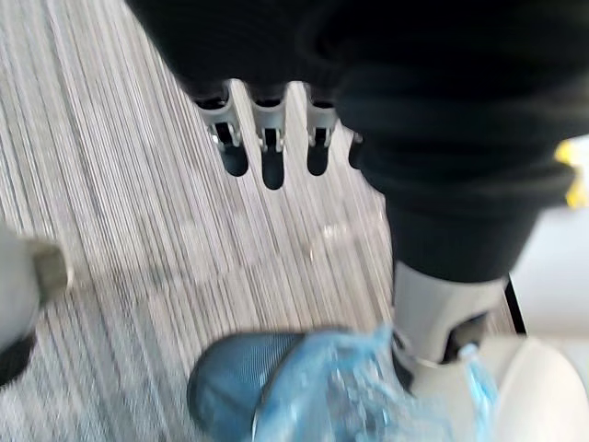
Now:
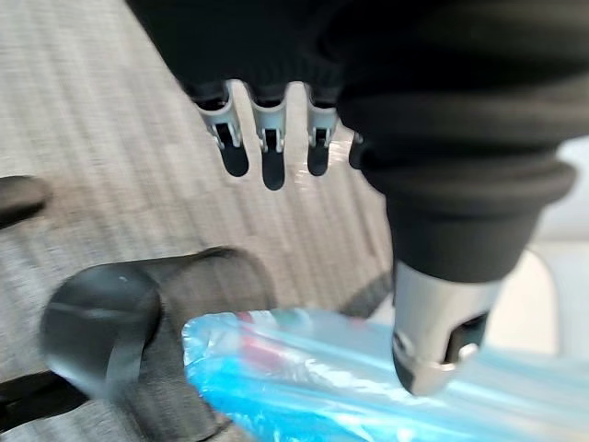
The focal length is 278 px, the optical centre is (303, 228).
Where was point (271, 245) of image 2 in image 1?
hidden
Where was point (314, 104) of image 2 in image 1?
on the gripper
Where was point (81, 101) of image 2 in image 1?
[102, 177]
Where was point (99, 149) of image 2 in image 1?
[113, 229]
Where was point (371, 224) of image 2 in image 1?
[378, 306]
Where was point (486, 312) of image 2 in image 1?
on the gripper
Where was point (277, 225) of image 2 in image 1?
[290, 310]
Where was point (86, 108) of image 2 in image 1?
[105, 184]
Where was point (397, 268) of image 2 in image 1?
on the gripper
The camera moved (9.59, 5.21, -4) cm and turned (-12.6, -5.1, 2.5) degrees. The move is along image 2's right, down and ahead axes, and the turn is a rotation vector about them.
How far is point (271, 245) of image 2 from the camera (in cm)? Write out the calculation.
Match in image 1: hidden, so can't triangulate
Depth by eye ~ 67.1 cm
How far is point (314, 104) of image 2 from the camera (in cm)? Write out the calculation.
Match in image 1: it moves with the camera, so can't triangulate
Depth by eye ~ 13.1 cm
